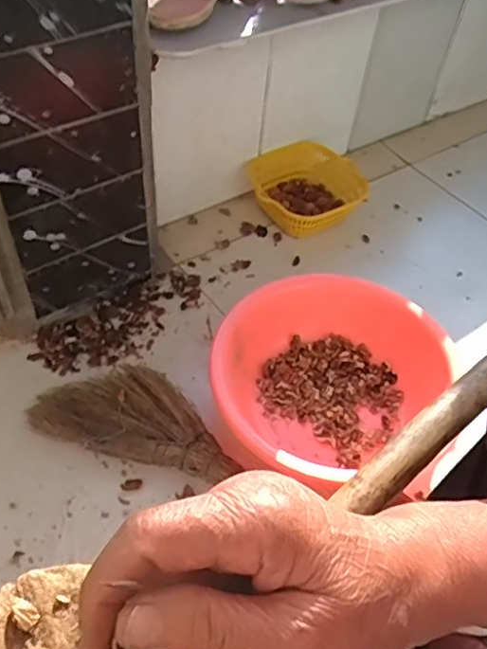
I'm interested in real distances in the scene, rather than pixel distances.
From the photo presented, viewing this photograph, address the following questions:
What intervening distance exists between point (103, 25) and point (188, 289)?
449 mm

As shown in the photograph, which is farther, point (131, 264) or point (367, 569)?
point (131, 264)

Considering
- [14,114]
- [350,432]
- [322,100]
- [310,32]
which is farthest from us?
[322,100]

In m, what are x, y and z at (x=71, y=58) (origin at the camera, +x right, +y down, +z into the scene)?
(-0.193, -0.299, 0.685)

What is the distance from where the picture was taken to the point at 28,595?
0.291 metres

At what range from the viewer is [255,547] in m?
0.190

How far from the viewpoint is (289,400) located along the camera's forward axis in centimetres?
87.9

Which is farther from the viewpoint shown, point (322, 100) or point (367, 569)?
point (322, 100)

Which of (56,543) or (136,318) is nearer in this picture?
(56,543)

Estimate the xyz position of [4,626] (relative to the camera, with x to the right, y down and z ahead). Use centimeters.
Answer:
(-11.3, 14.3, 28.2)

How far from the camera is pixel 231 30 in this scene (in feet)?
2.982

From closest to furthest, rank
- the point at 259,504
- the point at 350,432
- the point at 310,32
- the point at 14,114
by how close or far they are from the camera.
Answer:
the point at 259,504 < the point at 14,114 < the point at 350,432 < the point at 310,32

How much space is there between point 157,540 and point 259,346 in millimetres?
727

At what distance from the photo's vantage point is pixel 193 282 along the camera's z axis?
1.035m

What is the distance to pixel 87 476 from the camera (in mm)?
798

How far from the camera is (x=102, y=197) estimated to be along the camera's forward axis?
2.790 feet

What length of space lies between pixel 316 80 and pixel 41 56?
0.605m

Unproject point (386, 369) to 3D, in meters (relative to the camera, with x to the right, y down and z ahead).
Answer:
(0.222, 0.071, 0.925)

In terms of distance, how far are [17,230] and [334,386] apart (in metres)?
0.500

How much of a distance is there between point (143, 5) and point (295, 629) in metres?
0.702

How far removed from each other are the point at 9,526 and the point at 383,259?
0.789 metres

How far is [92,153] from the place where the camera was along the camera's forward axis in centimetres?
79.0

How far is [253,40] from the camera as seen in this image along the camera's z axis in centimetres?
88.9
